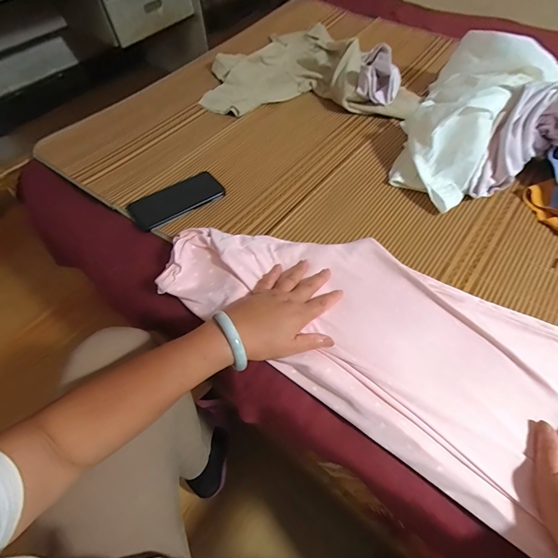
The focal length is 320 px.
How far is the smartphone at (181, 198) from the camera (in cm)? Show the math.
Edge pixels: (133, 221), (218, 181)
Physical span parallel to the image plane: about 17.0 cm
Span in the image = sqrt((218 - 133)^2 + (221 - 181)^2) = 94 px
Distance from the camera = focal length * physical span / span in the image = 320 * 17.0 / 94 = 57.9 cm
